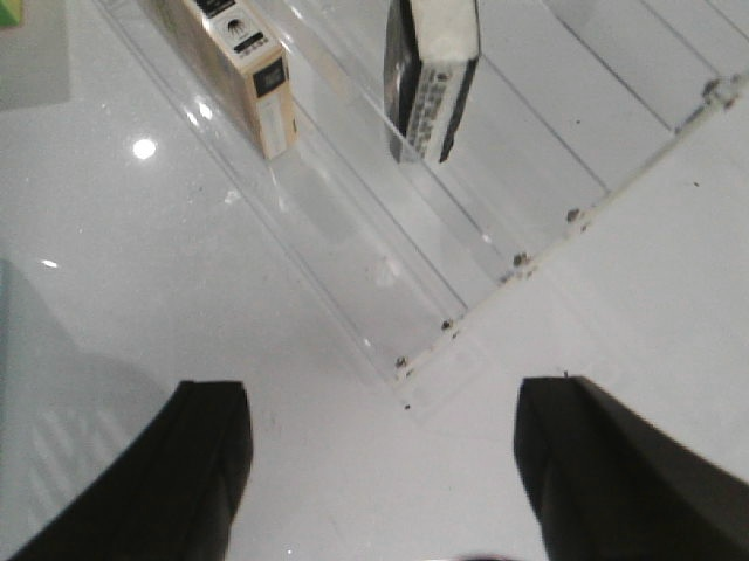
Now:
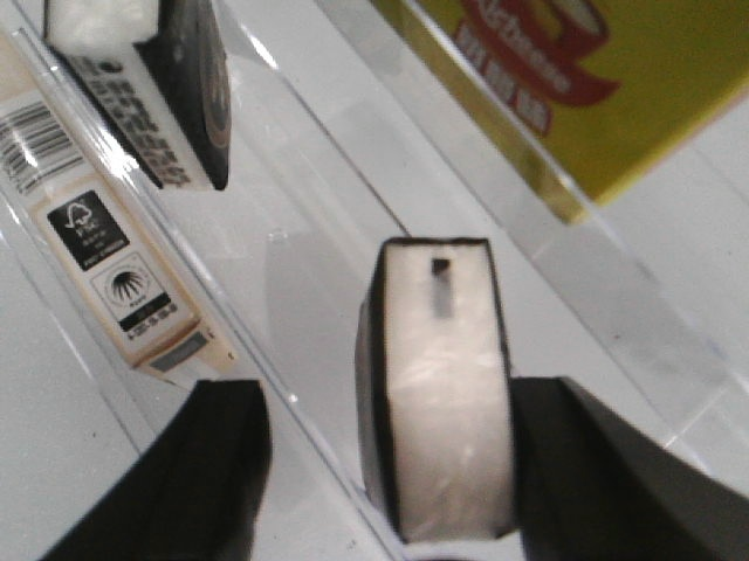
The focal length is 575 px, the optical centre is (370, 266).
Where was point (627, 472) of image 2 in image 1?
on the gripper
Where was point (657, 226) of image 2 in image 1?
[617, 51]
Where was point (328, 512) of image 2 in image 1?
[368, 246]
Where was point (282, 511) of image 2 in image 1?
[336, 245]
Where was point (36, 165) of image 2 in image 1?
out of view
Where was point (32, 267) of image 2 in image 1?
[148, 85]
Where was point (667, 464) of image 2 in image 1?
on the gripper
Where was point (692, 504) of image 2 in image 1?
on the gripper
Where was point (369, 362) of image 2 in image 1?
on the gripper
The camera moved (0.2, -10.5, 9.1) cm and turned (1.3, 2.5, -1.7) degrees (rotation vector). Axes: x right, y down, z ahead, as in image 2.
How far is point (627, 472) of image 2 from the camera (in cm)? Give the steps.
In image 1: it moves with the camera, so can't triangulate
Depth ≈ 8.0 cm
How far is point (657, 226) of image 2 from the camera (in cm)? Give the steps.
In image 1: (617, 51)
Lens distortion: small
Without the rotation = (617, 51) rotated by (-1.3, -2.5, 1.7) degrees = (592, 76)
Disparity in y = 76 − 226 = -150 px
Pixels from centre = 76 − 266 = -190 px
Depth = (focal length × move down − pixels from centre × move ahead) / disparity = (575 × (-10.5) − (-190) × 9.1) / (-150) = (-6037.5 − (-1729)) / (-150) = -4308.5 / (-150) = 28.7 cm
